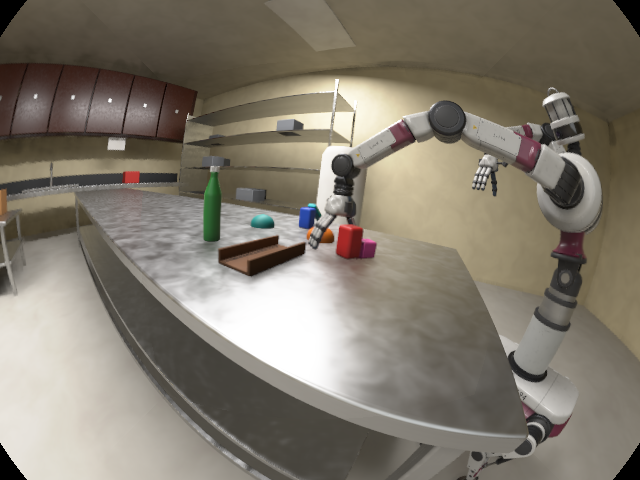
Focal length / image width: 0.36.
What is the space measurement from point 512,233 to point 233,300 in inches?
153.36

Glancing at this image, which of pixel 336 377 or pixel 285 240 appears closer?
pixel 336 377

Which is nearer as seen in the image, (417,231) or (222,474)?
(222,474)

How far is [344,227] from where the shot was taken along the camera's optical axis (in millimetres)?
614

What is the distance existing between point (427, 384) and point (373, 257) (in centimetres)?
47.5

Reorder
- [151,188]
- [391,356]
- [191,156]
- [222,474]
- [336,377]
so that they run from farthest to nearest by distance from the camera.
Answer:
[151,188]
[191,156]
[222,474]
[391,356]
[336,377]

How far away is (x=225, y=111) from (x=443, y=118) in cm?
389.2

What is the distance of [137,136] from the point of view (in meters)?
3.28

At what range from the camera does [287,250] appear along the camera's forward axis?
0.54 meters

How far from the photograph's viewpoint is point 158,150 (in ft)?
14.91

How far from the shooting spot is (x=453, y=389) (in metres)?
0.19

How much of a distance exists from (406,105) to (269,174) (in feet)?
9.67

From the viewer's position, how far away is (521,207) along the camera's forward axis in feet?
8.29

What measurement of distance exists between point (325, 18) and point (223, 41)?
1.75 metres

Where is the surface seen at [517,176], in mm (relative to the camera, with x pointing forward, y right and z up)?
(2482, 3030, 974)

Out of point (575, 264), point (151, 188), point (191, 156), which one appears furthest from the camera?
point (151, 188)

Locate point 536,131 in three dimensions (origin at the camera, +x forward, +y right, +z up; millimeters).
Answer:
(578, 923, 463)

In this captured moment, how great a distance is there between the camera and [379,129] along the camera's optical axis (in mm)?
3380

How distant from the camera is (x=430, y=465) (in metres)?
0.16

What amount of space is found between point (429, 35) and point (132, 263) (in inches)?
145.04

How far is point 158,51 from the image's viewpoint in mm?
2318

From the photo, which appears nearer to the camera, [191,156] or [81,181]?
[81,181]

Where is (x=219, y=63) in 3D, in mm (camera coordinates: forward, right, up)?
(3224, -1967, 3455)
